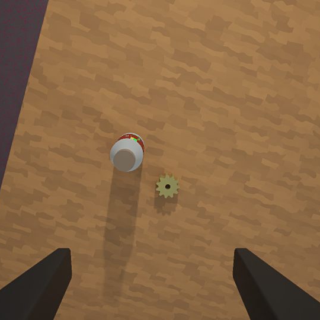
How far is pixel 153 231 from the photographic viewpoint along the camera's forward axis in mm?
548

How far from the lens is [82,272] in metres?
0.563

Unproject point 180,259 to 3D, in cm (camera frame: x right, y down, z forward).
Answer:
(4.0, 19.6, 56.3)

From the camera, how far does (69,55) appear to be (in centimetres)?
47.7

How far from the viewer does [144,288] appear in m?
0.574

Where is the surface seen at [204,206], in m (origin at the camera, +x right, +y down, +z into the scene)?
(0.085, 0.089, 0.541)

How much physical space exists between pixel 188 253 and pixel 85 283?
0.215 meters

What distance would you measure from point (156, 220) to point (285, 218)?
250 mm

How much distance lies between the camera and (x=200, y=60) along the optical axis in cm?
48.4

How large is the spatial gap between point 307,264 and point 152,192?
1.142ft

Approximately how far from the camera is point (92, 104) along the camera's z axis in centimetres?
49.5

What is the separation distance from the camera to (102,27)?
46.9 cm

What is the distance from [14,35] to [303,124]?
1.009 meters

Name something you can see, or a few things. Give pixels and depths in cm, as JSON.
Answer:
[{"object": "bottle", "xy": [127, 152], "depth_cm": 39.2}, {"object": "gear", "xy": [168, 188], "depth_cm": 51.3}]

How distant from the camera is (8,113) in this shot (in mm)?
1083
